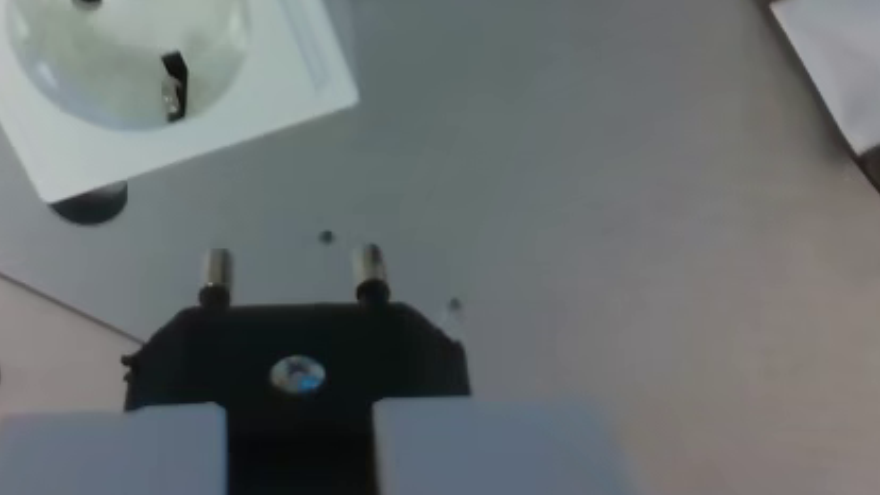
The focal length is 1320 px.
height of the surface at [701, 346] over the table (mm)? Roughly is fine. 0
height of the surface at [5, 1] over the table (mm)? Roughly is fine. 50
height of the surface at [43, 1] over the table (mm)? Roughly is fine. 40
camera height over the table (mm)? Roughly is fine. 243
